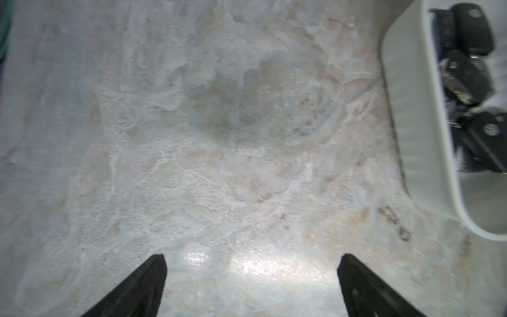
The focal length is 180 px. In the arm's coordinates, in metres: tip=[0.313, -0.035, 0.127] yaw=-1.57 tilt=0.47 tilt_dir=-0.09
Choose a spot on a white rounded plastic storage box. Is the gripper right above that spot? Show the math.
White rounded plastic storage box: pixel (439, 196)
Where the gripper would land: (246, 205)
Offset right in the image ≈ 0.188 m
Offset up in the image ≈ 0.018 m
Image right, in the arm's axes = (cos(yaw), sin(yaw)) = (cos(-1.57), sin(-1.57)) = (0.001, -1.000)
Image up, in the arm's axes = (-sin(yaw), cos(yaw)) = (1.000, 0.001)
Move = offset right · image right + offset up · image up = 0.188 · (0.001, -1.000) + 0.018 · (1.000, 0.001) = (0.018, -0.188) m
New position = tip + move = (0.313, -0.035) + (0.018, -0.188) = (0.331, -0.223) m
Distance to move = √(0.018² + (-0.188)²) = 0.189 m
Lined up (within 0.02 m)? 0.189 ≥ 0.02, so no
